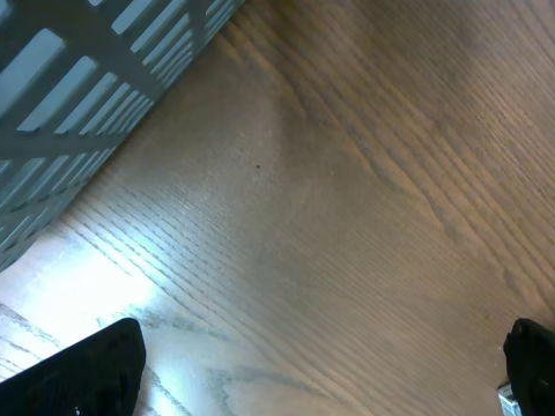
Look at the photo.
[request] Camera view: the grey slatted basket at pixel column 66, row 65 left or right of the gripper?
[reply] I'm going with left.
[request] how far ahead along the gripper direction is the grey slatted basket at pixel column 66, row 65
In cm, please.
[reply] About 4.7 cm.
